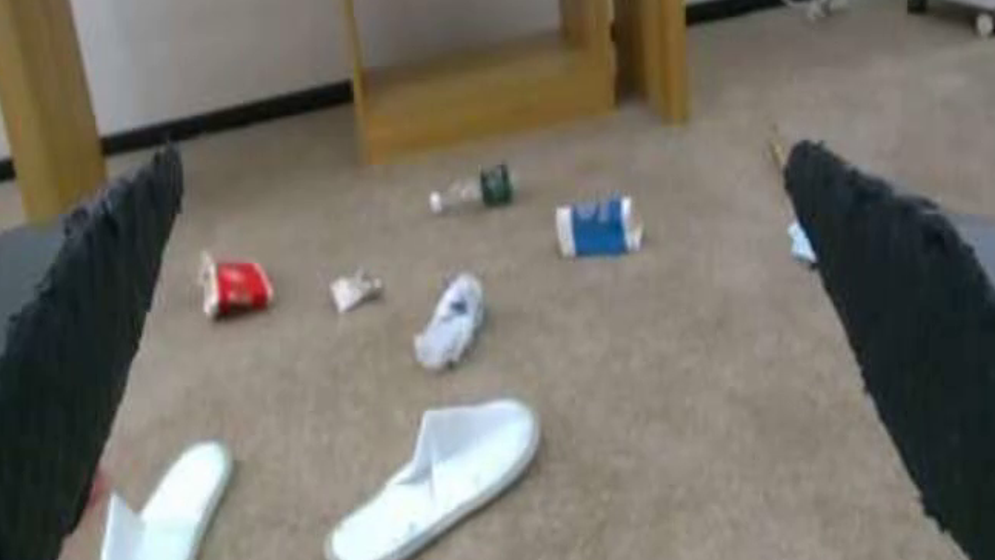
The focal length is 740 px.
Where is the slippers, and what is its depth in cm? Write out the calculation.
Position in the image: (435, 482)
Edge pixels: (324, 550), (530, 406)
Size in the image = √((530 − 324)² + (550 − 406)²) = 251 px
Actual size ≈ 25.0 cm
Distance = focal length × actual size / size in the image = 740 × 25.0 / 251 = 73.7 cm
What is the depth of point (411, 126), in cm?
163.7
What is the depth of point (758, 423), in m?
0.792
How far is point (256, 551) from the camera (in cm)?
76.4
